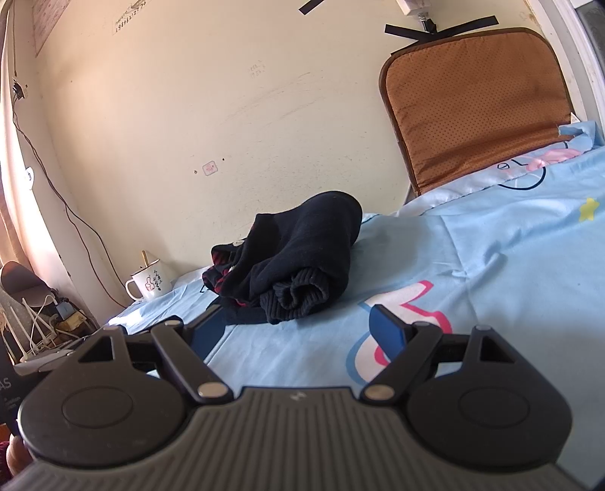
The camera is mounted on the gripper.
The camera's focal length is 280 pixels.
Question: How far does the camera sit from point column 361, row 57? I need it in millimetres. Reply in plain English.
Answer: The depth at point column 361, row 57 is 392 mm.

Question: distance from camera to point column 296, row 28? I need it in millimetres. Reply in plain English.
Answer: Along the camera's viewing axis, point column 296, row 28 is 398 mm out.

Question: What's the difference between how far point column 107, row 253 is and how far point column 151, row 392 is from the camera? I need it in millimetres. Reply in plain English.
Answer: How much farther point column 107, row 253 is than point column 151, row 392 from the camera: 727 mm.

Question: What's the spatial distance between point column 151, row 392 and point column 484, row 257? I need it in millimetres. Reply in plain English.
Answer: The segment joining point column 151, row 392 and point column 484, row 257 has a length of 233 mm.

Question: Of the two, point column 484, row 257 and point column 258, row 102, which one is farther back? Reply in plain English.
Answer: Checking point column 484, row 257 against point column 258, row 102, the farther from the camera turns out to be point column 258, row 102.

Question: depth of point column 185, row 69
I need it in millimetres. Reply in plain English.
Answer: From where the picture was taken, point column 185, row 69 is about 481 mm away.

